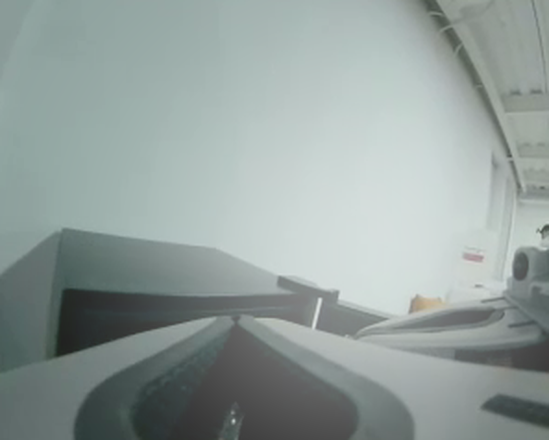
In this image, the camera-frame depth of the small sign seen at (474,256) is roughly 2.10 meters.
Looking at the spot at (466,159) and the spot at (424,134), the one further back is the spot at (466,159).
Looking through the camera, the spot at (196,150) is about 0.65 meters away.
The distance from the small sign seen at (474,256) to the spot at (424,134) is 1.22 meters.
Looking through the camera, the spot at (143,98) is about 0.54 meters away.
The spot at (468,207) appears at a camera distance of 2.40 meters.
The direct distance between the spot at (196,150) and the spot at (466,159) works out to 2.46 meters.
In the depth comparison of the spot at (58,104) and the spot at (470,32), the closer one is the spot at (58,104).
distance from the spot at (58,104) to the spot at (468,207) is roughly 2.98 meters
